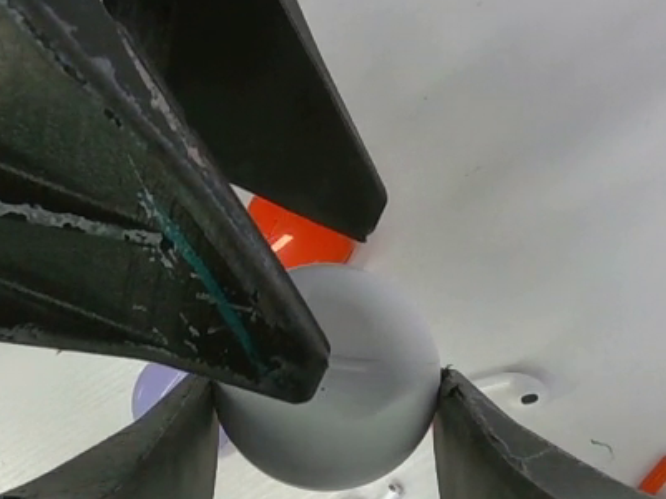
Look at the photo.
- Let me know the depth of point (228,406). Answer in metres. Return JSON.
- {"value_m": 0.130}
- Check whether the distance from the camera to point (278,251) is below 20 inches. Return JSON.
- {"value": true}
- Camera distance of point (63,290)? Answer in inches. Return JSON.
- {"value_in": 4.0}
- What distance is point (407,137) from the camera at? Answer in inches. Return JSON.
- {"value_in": 11.2}
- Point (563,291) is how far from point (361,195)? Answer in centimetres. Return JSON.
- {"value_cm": 13.8}
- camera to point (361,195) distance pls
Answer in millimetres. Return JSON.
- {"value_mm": 155}
